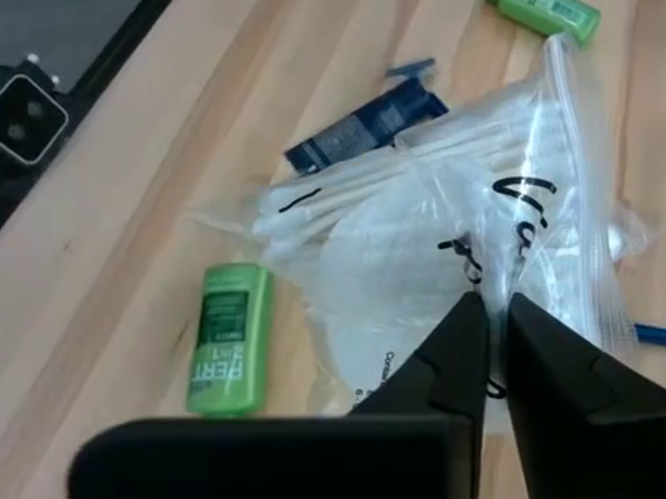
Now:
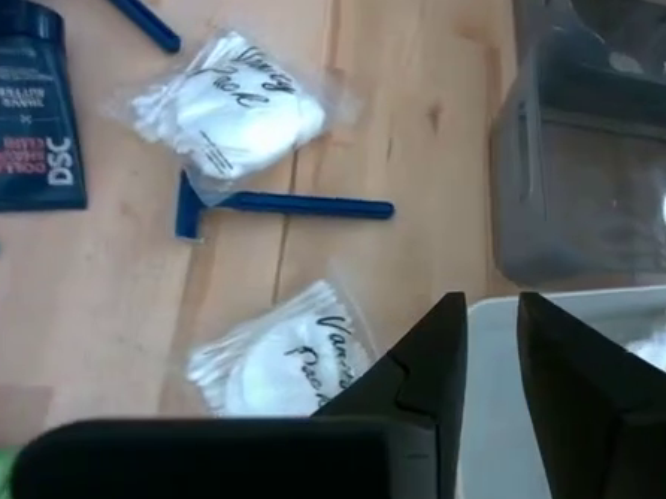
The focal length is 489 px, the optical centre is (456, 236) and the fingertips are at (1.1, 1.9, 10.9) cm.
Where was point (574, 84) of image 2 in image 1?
out of view
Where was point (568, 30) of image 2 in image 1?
out of view
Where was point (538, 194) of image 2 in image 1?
out of view
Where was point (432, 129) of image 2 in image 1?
out of view
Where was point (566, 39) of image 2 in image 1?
out of view
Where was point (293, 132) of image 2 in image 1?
[607, 255]
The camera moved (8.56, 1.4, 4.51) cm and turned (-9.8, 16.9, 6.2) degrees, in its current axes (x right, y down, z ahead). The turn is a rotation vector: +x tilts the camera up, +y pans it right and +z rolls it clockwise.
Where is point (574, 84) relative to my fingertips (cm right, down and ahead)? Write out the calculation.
Match in image 1: out of view, so can't triangulate
Depth by eye ≈ 32.0 cm
Right of the camera = (x − centre x) × depth / focal length = (574 − 456) × 32.0 / 489 = 7.7 cm
Down from the camera = (y − centre y) × depth / focal length = (84 − 236) × 32.0 / 489 = -9.9 cm
Offset = (right, down, depth) − fingertips = (7.7, -9.9, 32.0) − (1.1, 1.9, 10.9) = (6.6, -11.8, 21.1) cm
Between the fingers? no
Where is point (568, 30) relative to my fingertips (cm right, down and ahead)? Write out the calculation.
Match in image 1: out of view, so can't triangulate
Depth by eye ≈ 27.3 cm
Right of the camera = (x − centre x) × depth / focal length = (568 − 456) × 27.3 / 489 = 6.3 cm
Down from the camera = (y − centre y) × depth / focal length = (30 − 236) × 27.3 / 489 = -11.5 cm
Offset = (right, down, depth) − fingertips = (6.3, -11.5, 27.3) − (1.1, 1.9, 10.9) = (5.2, -13.4, 16.4) cm
Between the fingers? no
